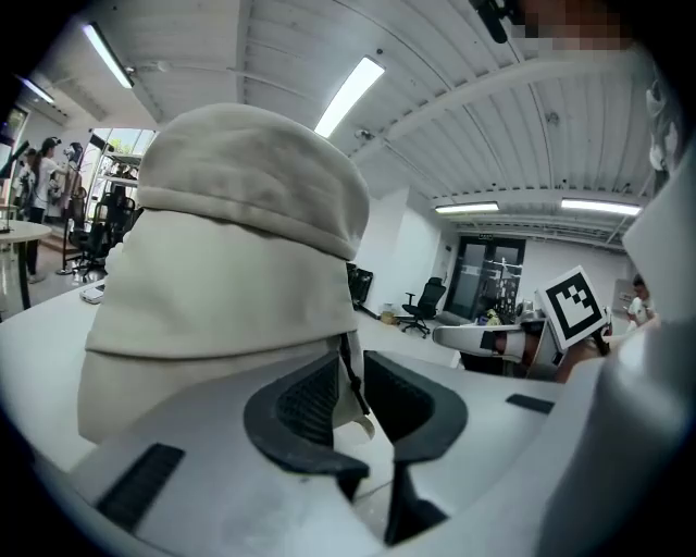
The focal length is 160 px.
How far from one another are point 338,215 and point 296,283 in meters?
0.090

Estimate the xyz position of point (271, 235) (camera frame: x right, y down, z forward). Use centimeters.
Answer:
(-7.9, -3.8, 15.2)

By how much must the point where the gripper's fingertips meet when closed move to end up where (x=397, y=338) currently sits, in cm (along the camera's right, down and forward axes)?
(76.2, 102.3, 245.5)

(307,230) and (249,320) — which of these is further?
(307,230)

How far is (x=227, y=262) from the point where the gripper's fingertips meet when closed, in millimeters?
127

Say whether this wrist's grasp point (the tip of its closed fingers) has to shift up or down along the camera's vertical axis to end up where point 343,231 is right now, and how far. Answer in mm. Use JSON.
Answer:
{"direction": "up", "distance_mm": 104}

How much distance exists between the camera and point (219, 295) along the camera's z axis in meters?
0.103

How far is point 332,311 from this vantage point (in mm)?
152

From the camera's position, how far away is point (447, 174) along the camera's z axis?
8.404 ft

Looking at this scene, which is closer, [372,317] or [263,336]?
[263,336]

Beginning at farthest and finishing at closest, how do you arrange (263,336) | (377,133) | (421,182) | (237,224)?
1. (421,182)
2. (377,133)
3. (237,224)
4. (263,336)

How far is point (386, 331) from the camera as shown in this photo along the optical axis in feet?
9.215

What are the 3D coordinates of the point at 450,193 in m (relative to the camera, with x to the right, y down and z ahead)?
(2.214, -1.802, 3.109)

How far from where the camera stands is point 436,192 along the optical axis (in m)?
3.269

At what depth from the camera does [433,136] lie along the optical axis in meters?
1.815

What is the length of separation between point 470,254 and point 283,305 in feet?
16.910

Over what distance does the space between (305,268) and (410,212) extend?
12.452 feet

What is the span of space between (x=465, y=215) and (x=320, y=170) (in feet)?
15.209

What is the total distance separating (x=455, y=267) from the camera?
14.013 ft

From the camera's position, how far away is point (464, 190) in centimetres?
283.3

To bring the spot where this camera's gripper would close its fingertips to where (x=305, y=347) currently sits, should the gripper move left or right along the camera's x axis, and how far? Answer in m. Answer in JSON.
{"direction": "left", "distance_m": 0.044}

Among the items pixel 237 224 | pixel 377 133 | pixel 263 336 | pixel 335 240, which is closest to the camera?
pixel 263 336

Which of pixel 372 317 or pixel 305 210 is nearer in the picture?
pixel 305 210

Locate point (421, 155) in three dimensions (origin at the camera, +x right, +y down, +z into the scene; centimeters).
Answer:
(118.6, -201.1, 229.1)

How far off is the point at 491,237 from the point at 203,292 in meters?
5.302

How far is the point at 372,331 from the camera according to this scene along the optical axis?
2.674 metres

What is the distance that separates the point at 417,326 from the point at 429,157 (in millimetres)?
3161
